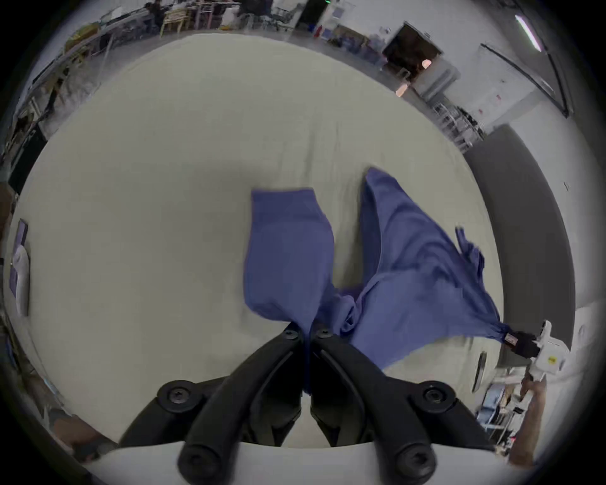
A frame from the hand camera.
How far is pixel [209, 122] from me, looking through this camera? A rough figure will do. I'd estimate 24 centimeters.
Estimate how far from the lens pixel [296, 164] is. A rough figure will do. 28 centimeters from the camera.
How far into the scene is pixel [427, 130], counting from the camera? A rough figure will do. Roughly 65 centimeters.
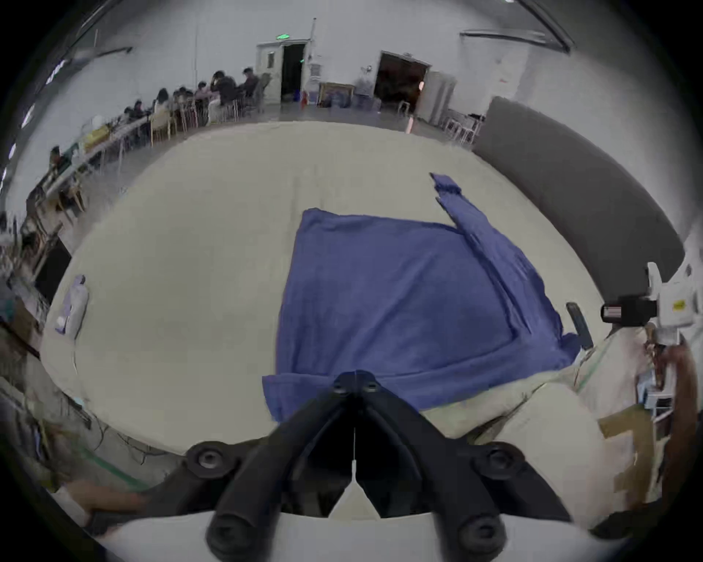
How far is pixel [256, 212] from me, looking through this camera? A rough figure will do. I'd estimate 40 centimeters.
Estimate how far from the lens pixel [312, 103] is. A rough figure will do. 442 centimeters from the camera.
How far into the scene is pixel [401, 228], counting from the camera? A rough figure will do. Roughly 42 centimeters.
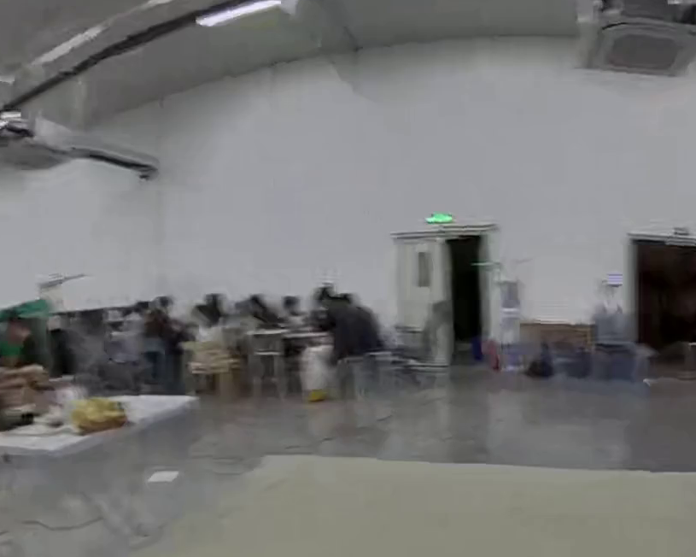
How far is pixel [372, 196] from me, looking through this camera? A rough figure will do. I'd estimate 756 centimeters.
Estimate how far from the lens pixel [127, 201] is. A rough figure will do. 915 centimeters from the camera.
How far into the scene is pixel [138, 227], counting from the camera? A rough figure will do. Roughly 902 centimeters.
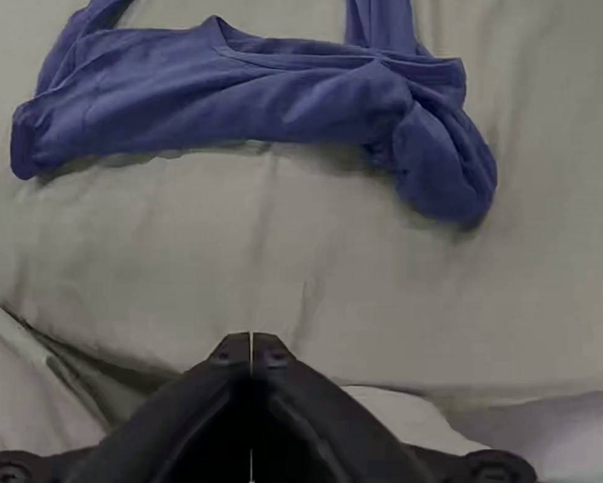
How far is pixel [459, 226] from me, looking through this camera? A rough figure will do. I'd estimate 21 centimeters.
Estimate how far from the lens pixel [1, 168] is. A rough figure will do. 30 centimeters from the camera.
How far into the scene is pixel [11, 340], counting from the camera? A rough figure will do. Roughly 24 centimeters.
